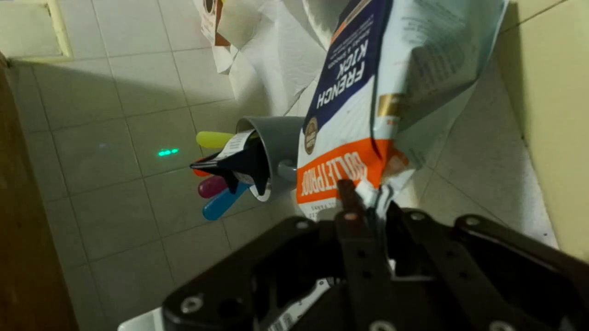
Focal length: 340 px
Depth comparison between the spot at pixel (434,175) and the bag at (343,108): which is farther?
Answer: Between the spot at pixel (434,175) and the bag at (343,108), the one lying at greater depth is the spot at pixel (434,175).
Depth comparison between the spot at pixel (550,166) and the spot at pixel (308,15): which is farther?
Answer: Between the spot at pixel (550,166) and the spot at pixel (308,15), the one lying at greater depth is the spot at pixel (308,15).
Depth comparison between the spot at pixel (261,83) and the spot at pixel (417,93): which is farther?
Answer: Between the spot at pixel (261,83) and the spot at pixel (417,93), the one lying at greater depth is the spot at pixel (261,83).
Depth comparison between the spot at pixel (60,217) and the spot at pixel (446,255): which is farther?
Answer: Between the spot at pixel (60,217) and the spot at pixel (446,255), the one lying at greater depth is the spot at pixel (60,217).
